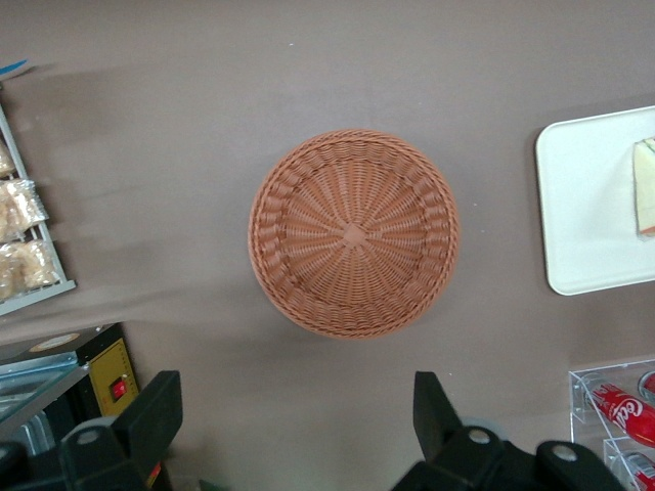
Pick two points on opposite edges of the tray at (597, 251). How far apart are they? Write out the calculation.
True size ~ 26.6 cm
Edge pixels: (593, 117), (609, 288)
Size in the image = sqrt((609 - 593)**2 + (288 - 117)**2) = 172 px
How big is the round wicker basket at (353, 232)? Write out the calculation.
True size ~ 29.0 cm
Edge pixels: (354, 129), (354, 338)
Size in the image = 338 - 129 = 209 px
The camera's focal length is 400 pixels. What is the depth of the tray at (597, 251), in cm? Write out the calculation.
Distance from the camera = focal length * true size / size in the image = 400 * 26.6 / 172 = 61.9 cm
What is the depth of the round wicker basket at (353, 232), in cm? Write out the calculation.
Distance from the camera = focal length * true size / size in the image = 400 * 29.0 / 209 = 55.5 cm
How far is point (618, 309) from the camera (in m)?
0.635
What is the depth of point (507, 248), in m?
0.616
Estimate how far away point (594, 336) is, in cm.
64.1
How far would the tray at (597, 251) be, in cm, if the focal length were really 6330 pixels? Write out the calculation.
Distance from the camera = focal length * true size / size in the image = 6330 * 26.6 / 172 = 978.9 cm
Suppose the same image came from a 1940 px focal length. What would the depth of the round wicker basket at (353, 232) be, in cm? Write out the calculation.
Distance from the camera = focal length * true size / size in the image = 1940 * 29.0 / 209 = 269.2 cm
